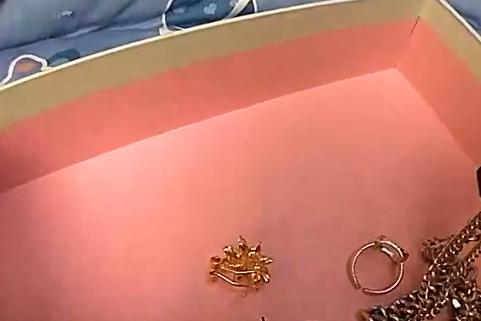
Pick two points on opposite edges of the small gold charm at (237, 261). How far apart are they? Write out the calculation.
Physical size ≈ 1.7 cm
Edge pixels: (217, 255), (268, 270)
Size in pixels = √((268 - 217)² + (270 - 255)²) = 53 px
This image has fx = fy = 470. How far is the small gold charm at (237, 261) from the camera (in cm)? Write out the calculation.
Distance from the camera = focal length · physical size / size in pixels = 470 · 1.7 / 53 = 15.1 cm
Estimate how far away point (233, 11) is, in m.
0.214
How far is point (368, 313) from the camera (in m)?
0.156
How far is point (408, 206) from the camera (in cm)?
18.2
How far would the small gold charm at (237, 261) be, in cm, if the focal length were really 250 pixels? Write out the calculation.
Distance from the camera = focal length · physical size / size in pixels = 250 · 1.7 / 53 = 8.0 cm
